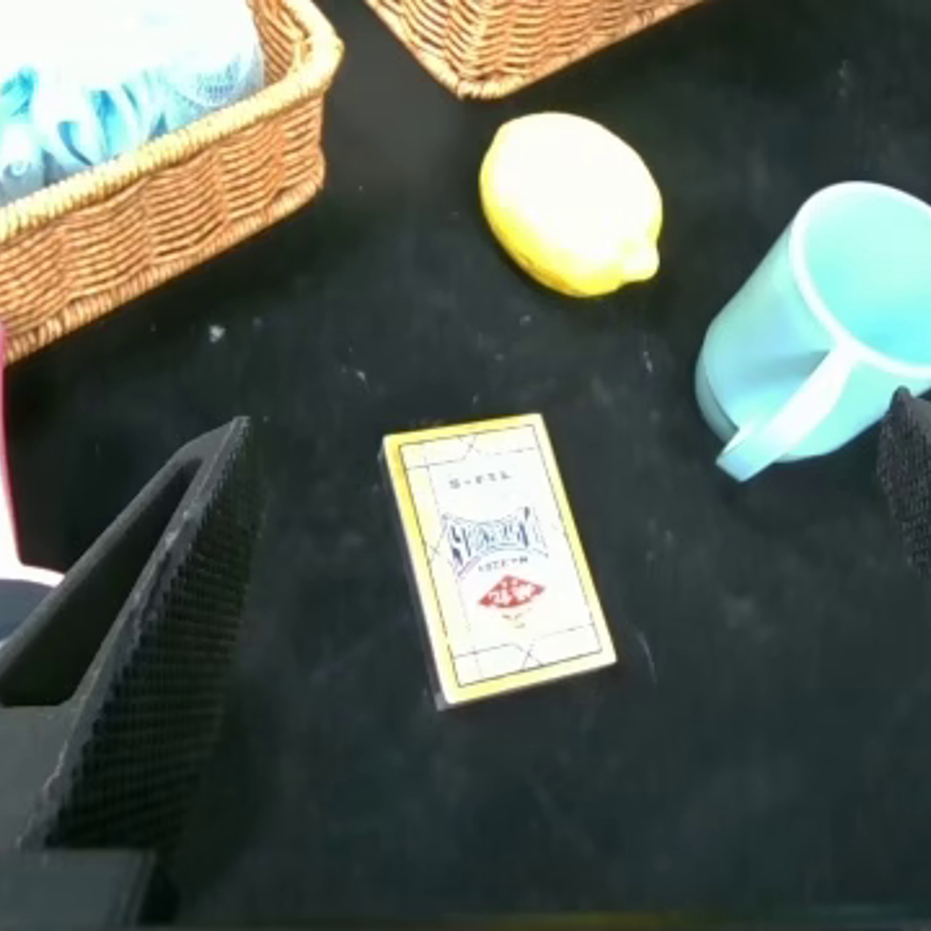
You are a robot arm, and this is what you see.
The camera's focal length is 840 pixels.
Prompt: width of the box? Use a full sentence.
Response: A grasp on the box requires a jaw opening of about 2.4 in.

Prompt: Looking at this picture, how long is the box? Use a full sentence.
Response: The span of the box along its longest direction is 3.8 in.

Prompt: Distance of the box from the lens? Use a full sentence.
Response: Measured from the camera, the box is 11.5 in away.

